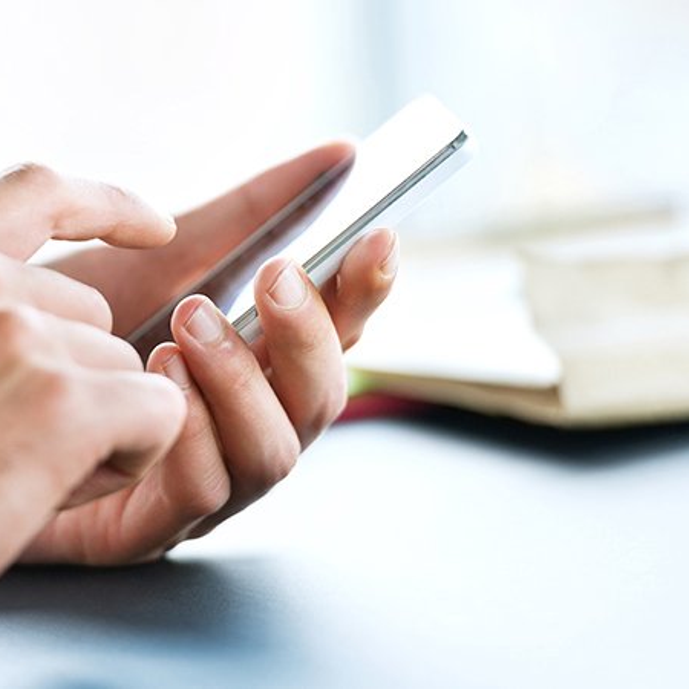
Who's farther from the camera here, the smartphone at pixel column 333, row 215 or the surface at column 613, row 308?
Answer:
the surface at column 613, row 308
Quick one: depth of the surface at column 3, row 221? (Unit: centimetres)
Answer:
60.0 cm
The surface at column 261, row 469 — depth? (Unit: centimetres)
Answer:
66.0 cm
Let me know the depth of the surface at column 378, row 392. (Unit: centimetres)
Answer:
87.9 cm
